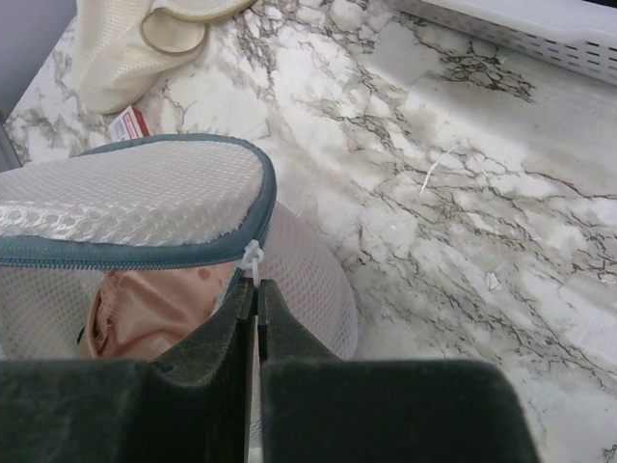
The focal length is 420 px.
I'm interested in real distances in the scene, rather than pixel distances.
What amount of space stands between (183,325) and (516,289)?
0.191 metres

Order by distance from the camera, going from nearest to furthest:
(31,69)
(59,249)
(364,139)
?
1. (59,249)
2. (364,139)
3. (31,69)

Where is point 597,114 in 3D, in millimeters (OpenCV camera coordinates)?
(167, -68, 255)

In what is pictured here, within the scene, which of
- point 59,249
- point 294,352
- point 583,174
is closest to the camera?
point 294,352

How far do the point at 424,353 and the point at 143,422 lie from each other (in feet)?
0.848

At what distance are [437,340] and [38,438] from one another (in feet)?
0.861

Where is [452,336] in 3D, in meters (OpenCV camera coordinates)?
(0.088, 0.064, 0.262)

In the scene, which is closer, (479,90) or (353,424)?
(353,424)

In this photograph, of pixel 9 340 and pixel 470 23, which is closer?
pixel 9 340

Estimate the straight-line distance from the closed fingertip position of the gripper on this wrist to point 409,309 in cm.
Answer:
15.7

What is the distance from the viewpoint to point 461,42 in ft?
0.984

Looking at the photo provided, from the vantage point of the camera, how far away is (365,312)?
0.947ft

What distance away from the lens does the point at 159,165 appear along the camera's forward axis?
0.175 meters

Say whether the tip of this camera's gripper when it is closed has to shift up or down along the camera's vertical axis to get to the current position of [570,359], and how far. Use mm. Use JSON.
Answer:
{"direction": "down", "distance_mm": 50}

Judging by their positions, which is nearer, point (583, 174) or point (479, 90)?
point (583, 174)

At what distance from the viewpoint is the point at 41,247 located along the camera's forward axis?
112 millimetres

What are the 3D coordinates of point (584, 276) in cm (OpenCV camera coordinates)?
(15.2, 2.5, 24.1)

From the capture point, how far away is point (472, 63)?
0.963 feet

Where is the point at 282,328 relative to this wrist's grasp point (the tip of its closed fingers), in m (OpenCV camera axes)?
(0.013, 0.003, -0.053)

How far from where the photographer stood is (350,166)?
317mm

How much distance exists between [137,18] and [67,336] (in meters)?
0.380

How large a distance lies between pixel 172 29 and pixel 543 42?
33.9 cm

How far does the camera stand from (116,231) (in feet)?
0.403

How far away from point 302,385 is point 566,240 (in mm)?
260

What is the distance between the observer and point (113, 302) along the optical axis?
0.192 metres

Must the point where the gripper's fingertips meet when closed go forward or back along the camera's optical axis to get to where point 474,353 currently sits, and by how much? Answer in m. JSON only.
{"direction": "forward", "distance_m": 0.107}

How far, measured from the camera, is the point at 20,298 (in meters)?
0.168
